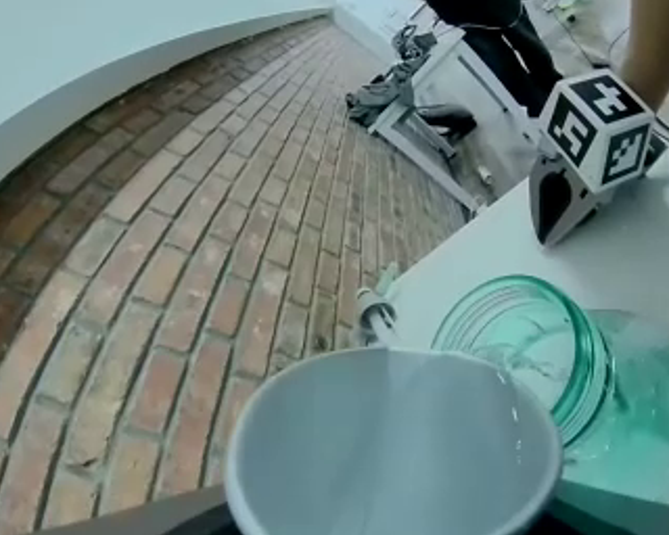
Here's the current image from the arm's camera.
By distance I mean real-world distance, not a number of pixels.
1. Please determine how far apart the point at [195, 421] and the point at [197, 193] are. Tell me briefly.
I'd say 451 mm.
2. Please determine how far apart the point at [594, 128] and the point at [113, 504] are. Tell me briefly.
I'd say 609 mm.
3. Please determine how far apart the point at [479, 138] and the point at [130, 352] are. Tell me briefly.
I'd say 2439 mm.
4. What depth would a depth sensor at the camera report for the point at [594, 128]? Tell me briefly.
Roughly 199 mm from the viewpoint.
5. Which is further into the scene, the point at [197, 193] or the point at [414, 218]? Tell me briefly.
The point at [414, 218] is more distant.
